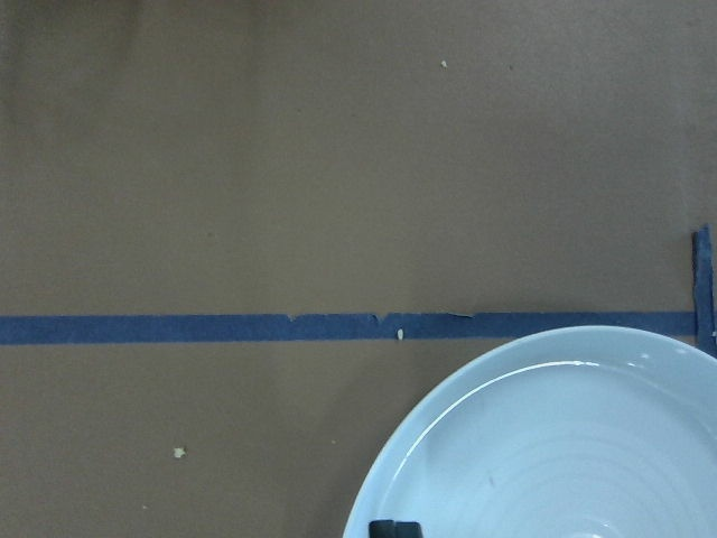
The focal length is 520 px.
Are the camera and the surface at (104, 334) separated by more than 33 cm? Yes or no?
no
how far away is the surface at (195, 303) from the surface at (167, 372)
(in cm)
2.6
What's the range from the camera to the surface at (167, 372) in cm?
18.4
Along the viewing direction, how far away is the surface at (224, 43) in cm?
19.9
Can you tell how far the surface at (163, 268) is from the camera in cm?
18.8
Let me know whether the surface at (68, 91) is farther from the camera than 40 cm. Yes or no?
no
